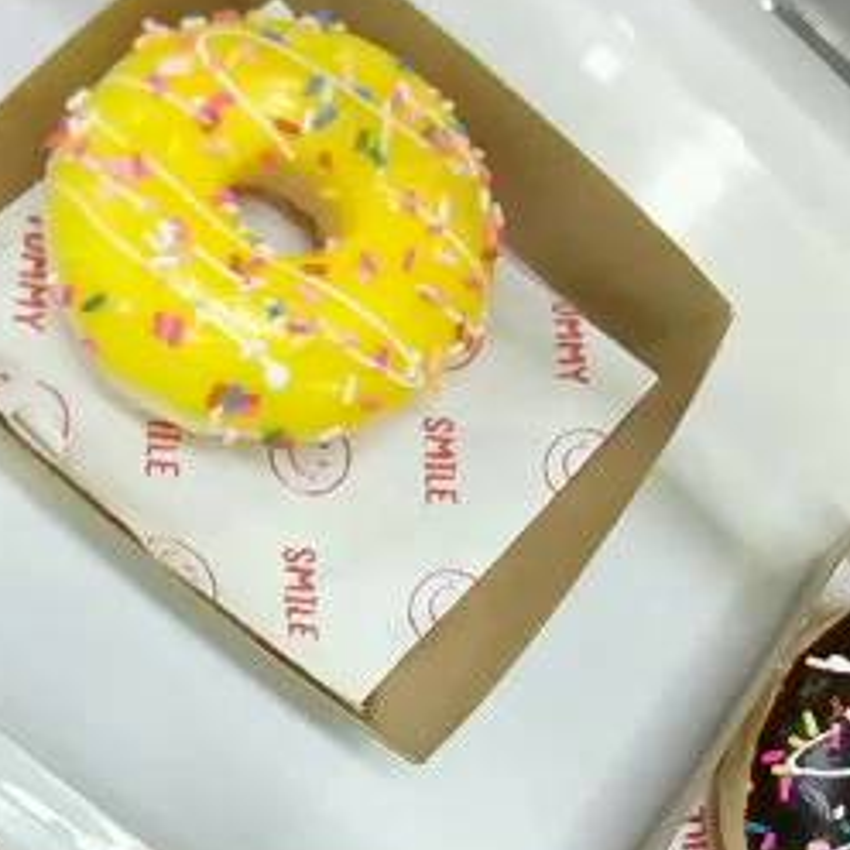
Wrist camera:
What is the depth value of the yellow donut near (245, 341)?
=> 8.7 in
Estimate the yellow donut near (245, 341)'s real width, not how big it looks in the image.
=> 3.4 in
